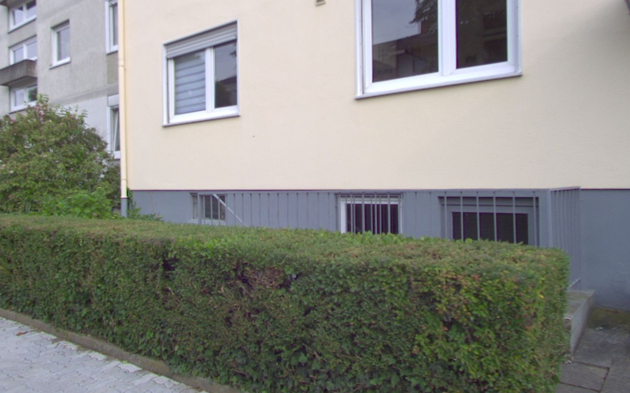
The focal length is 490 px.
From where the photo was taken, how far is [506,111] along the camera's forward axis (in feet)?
16.4

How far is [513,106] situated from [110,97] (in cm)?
1054

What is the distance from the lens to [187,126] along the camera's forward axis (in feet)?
25.1

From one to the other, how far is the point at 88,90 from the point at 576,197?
12425 millimetres

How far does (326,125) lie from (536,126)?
236 centimetres

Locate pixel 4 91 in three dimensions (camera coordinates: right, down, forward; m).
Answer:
(-10.95, -3.62, 16.20)

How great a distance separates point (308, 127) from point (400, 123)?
4.18ft

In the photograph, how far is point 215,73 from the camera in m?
7.51

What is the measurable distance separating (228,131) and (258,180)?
36.0 inches

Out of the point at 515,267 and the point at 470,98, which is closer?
the point at 470,98

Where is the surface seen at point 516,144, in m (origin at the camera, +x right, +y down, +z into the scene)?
(1.92, -0.49, 4.91)

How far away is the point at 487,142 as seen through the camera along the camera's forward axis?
5.03m

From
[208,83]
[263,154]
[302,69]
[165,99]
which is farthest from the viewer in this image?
[165,99]

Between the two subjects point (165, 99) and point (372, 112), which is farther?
point (165, 99)

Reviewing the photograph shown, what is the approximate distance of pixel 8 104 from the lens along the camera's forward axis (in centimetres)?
1609

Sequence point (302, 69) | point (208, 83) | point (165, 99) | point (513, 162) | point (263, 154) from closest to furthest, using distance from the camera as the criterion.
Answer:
point (513, 162) → point (302, 69) → point (263, 154) → point (208, 83) → point (165, 99)

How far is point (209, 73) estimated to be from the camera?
7.43 meters

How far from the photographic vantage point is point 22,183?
8.09 meters

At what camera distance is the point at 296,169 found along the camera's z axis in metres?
6.43

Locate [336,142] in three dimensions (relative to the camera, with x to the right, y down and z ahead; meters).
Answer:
(0.26, -0.65, 6.06)

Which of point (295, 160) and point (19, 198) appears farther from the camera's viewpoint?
point (19, 198)

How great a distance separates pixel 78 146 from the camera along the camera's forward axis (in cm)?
876

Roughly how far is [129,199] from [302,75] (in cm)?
425
